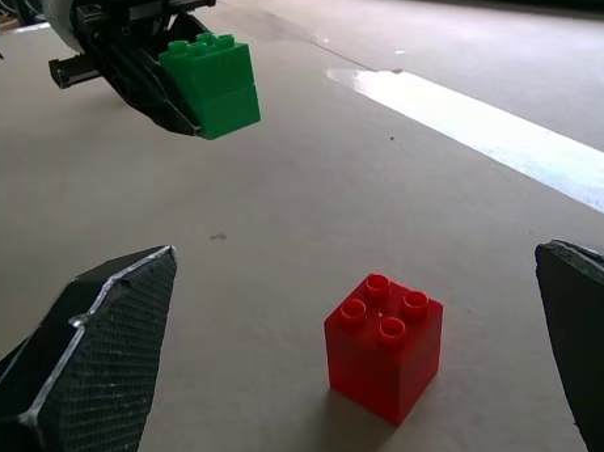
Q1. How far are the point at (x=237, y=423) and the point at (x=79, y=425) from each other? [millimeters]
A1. ~133 mm

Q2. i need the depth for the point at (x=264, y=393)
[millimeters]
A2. 199 mm.

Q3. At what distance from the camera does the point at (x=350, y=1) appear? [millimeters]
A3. Roughly 643 mm.

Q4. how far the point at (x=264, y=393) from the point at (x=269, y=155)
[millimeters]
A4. Just about 181 mm.

